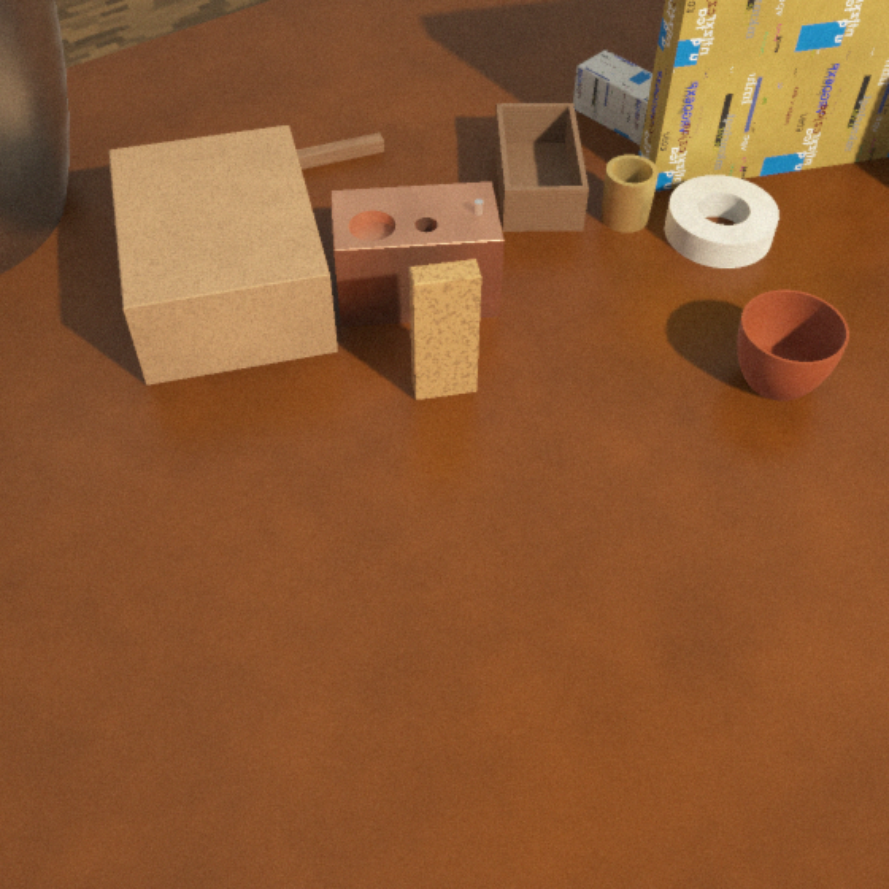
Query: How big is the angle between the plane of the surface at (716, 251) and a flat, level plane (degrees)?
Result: About 89°
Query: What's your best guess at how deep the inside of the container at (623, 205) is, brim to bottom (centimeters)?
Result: About 3.3 cm
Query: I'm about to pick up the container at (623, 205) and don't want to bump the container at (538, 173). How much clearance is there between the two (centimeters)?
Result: About 1.2 cm
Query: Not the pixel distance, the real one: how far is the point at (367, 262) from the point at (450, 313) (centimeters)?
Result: About 7.2 cm
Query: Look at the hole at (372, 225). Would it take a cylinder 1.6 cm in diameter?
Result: Yes
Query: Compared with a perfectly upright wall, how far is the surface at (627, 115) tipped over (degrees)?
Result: About 0°
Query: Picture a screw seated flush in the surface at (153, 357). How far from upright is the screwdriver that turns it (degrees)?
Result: About 90°
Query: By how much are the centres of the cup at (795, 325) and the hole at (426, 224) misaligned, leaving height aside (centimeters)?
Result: About 20.3 cm
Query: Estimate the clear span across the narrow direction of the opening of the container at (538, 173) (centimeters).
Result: About 4.4 cm
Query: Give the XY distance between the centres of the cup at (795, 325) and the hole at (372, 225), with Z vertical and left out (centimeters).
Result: About 23.1 cm
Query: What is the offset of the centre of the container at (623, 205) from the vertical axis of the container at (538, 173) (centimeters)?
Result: About 6.2 cm
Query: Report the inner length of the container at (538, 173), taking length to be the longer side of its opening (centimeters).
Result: About 8.4 cm
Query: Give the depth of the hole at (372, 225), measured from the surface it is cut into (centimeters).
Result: About 0.7 cm
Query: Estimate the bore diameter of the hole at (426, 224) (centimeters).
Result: About 1.3 cm
